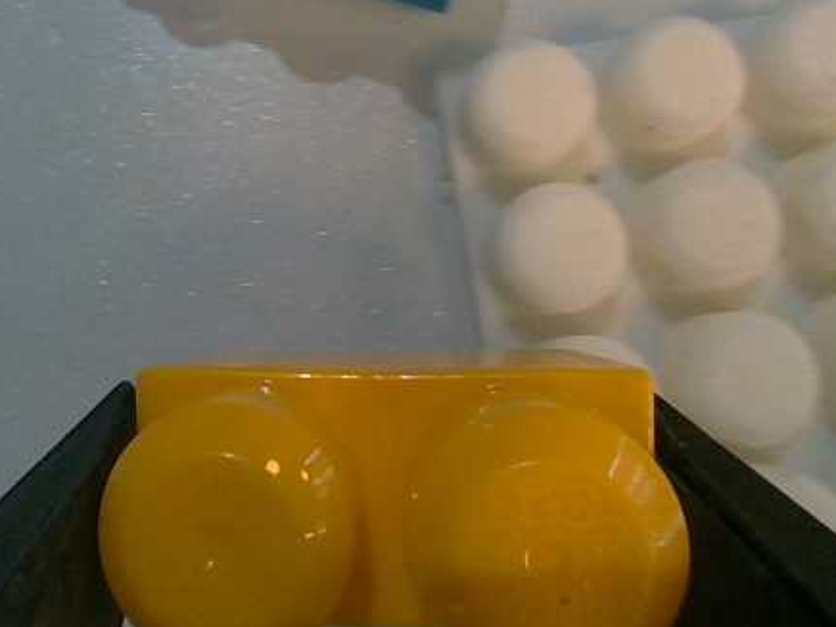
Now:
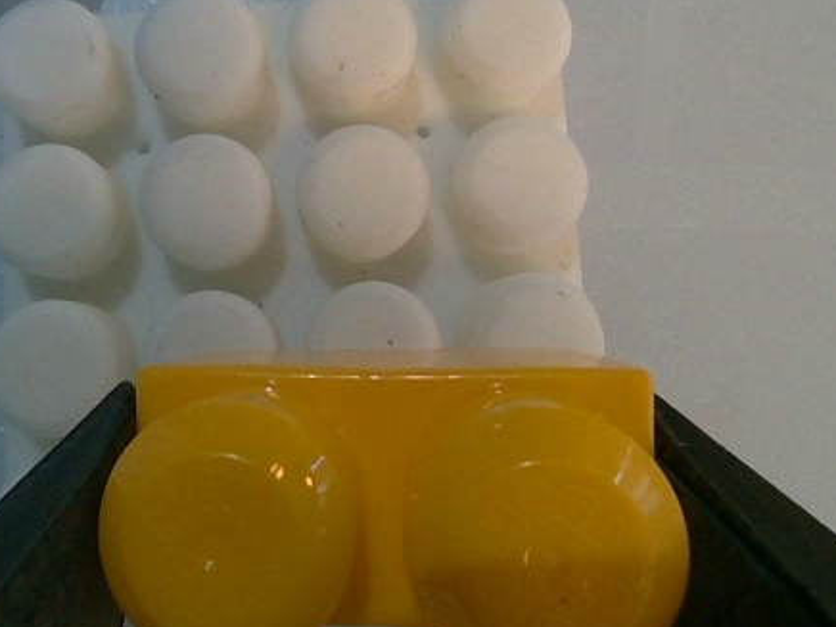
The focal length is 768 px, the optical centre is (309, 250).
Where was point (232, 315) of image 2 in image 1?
[765, 331]
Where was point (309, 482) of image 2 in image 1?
moved
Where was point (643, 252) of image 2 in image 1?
out of view
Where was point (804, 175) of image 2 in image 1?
out of view
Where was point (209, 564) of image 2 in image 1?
moved
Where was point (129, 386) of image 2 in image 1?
on the gripper
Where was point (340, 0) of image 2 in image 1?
[812, 19]
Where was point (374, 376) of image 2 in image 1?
moved
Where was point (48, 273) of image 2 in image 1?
[568, 307]
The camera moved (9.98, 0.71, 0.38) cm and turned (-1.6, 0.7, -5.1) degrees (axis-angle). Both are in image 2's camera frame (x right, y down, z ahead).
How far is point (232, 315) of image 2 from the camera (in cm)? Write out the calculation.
In image 1: (765, 331)
Lens distortion: small
Corrected for the turn = (765, 331) rotated by (1.6, -0.7, 5.1) degrees = (743, 348)
Parallax in x = 743 - 232 = 511 px
Pixels from centre = 743 - 309 = 434 px
Depth = (focal length * move right - pixels from centre * move ahead) / parallax = (768 * 9.98 - 434 * 0.38) / 511 = (7664.64 - 164.92) / 511 = 7499.72 / 511 = 14.7 cm
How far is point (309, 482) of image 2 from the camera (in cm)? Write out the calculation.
In image 1: it moved, so can't triangulate
Estimated depth ~ 7.3 cm
